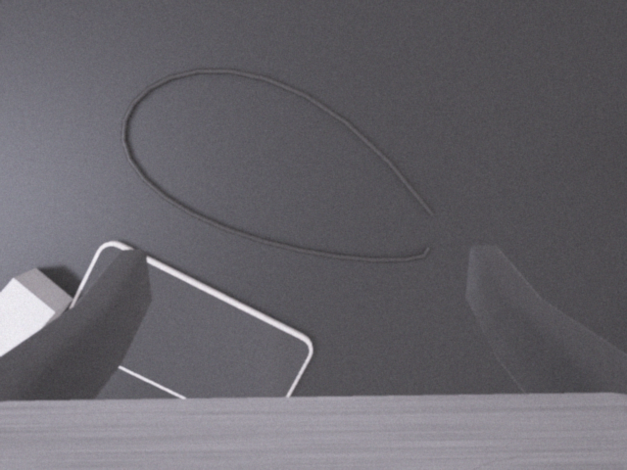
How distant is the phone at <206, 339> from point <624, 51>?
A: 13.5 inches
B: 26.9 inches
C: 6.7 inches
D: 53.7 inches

A

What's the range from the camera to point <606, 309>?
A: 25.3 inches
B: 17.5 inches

B

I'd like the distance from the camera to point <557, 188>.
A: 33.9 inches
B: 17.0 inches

B

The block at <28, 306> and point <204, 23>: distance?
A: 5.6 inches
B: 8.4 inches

B

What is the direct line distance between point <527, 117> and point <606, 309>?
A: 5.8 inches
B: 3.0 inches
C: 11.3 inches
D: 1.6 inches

A

